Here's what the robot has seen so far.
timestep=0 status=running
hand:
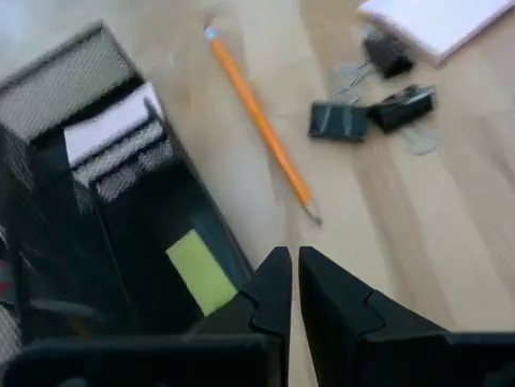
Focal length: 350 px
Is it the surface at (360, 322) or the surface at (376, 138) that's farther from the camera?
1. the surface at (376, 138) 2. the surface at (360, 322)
1. the surface at (376, 138)
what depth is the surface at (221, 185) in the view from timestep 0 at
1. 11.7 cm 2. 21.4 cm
2. 21.4 cm
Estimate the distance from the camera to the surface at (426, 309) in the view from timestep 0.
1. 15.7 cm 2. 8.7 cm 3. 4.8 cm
1. 15.7 cm
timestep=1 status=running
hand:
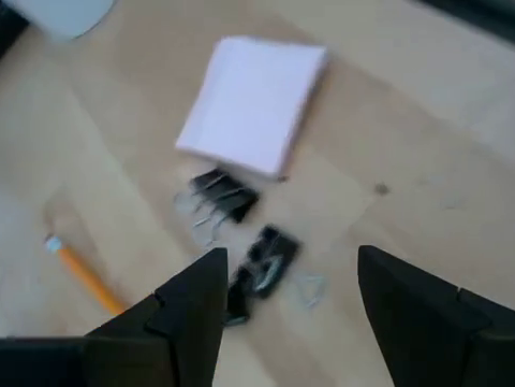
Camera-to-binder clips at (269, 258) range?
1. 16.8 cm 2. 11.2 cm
1. 16.8 cm
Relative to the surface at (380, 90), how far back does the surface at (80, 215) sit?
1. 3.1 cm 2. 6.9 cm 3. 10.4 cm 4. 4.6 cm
2. 6.9 cm
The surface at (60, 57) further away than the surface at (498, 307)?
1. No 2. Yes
2. Yes
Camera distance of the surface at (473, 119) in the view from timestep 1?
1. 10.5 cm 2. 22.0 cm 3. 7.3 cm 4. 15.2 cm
4. 15.2 cm
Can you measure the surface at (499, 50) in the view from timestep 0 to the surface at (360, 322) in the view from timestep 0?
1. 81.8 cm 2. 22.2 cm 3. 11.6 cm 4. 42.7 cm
2. 22.2 cm
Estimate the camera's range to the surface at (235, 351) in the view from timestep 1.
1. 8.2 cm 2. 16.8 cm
2. 16.8 cm
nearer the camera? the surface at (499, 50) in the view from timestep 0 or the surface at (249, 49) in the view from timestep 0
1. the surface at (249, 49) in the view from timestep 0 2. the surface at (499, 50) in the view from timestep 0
2. the surface at (499, 50) in the view from timestep 0
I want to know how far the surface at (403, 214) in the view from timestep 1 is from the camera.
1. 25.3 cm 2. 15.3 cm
2. 15.3 cm
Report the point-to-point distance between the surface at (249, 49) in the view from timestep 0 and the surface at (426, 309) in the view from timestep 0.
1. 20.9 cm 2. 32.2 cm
1. 20.9 cm
